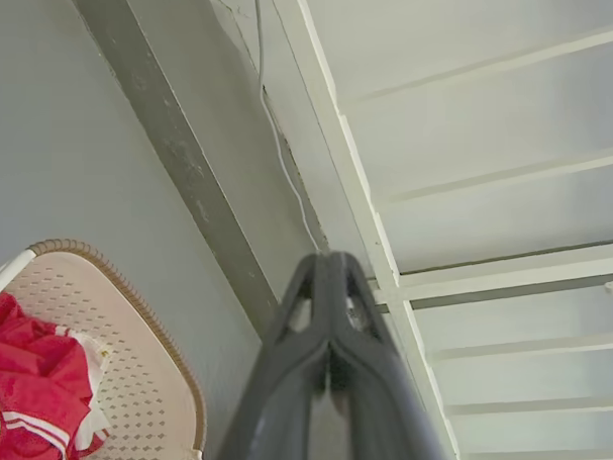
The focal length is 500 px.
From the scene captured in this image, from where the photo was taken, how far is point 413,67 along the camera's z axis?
97.6 cm

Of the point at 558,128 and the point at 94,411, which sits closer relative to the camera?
the point at 94,411

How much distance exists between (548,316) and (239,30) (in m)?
0.948

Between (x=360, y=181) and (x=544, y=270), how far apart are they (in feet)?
1.242

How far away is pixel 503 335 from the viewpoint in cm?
123.6

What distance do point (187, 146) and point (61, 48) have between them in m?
0.209

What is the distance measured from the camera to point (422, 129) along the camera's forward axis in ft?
3.391

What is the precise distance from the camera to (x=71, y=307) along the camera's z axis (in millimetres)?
482

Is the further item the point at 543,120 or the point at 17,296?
the point at 543,120

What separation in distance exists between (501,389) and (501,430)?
11.4 centimetres

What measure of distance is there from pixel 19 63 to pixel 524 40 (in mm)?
824

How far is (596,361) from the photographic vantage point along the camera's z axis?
1060mm

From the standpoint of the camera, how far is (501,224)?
1.096 meters

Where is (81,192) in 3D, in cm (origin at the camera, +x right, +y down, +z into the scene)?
(-28.1, -4.7, 61.5)

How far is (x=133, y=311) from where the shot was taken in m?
0.478

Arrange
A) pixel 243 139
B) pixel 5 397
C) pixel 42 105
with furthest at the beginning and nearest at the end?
pixel 243 139, pixel 42 105, pixel 5 397

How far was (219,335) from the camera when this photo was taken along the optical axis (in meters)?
0.832

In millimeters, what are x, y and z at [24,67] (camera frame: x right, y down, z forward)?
(-329, -190, 572)

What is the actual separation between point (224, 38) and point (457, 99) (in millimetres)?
466

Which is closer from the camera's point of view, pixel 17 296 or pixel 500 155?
pixel 17 296

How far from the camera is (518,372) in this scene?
3.686 ft

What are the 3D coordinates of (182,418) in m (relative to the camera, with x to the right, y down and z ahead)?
(-0.134, 0.203, 0.528)

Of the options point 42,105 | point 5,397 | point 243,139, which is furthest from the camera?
point 243,139
